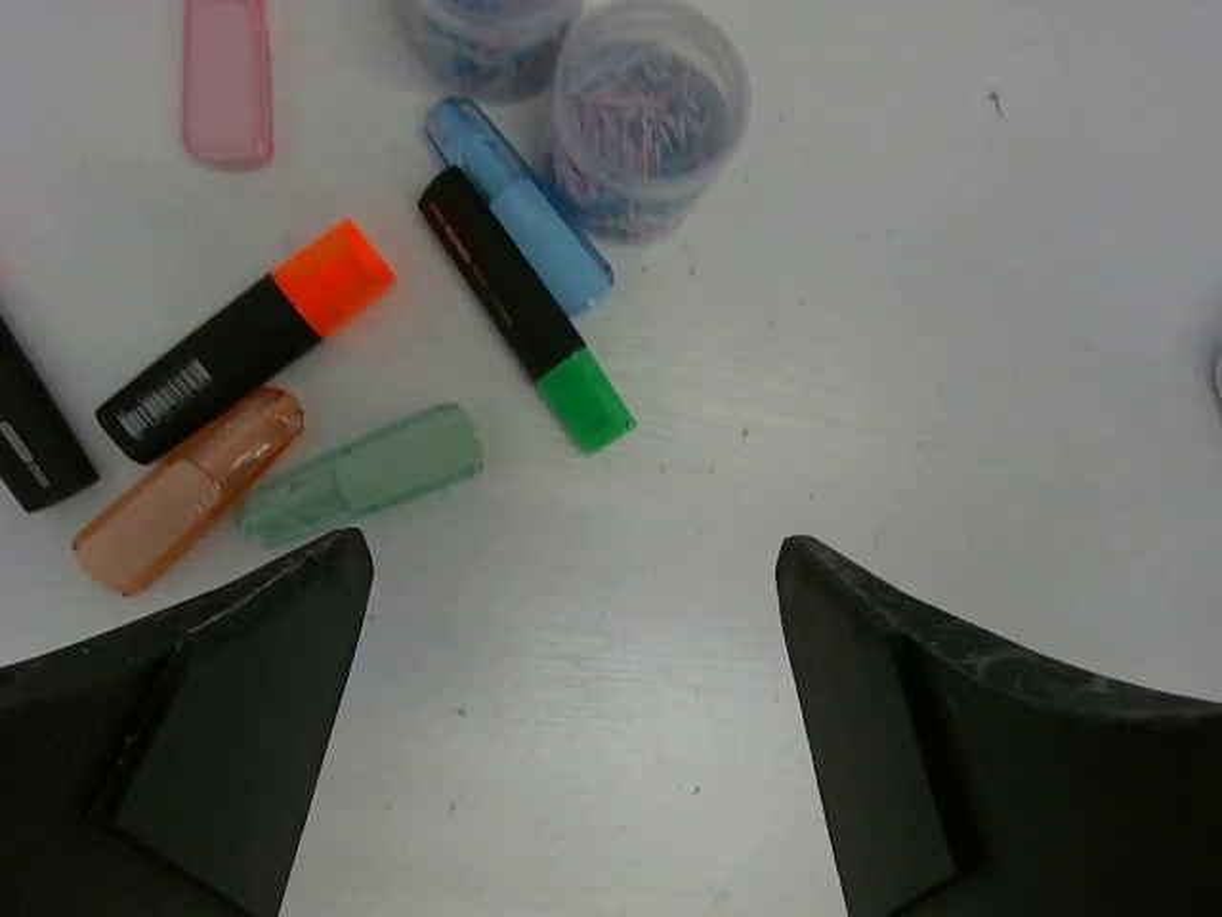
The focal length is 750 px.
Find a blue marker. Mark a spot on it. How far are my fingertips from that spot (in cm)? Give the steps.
Where the fingertips would meet: at (569, 550), depth ≈ 14.9 cm
Blue marker: at (461, 132), depth ≈ 24.9 cm
Ahead = object depth - fingertip depth = 24.9 - 14.9 = 10.0 cm
Right of the fingertips ≈ -4.0 cm
Down from the fingertips ≈ -12.8 cm
Total distance = √(ahead² + right² + down²) = √(10.0² + (-4.0)² + (-12.8)²) = 16.7 cm
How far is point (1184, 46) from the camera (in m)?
0.30
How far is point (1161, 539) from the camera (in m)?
0.31
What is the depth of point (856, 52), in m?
0.28
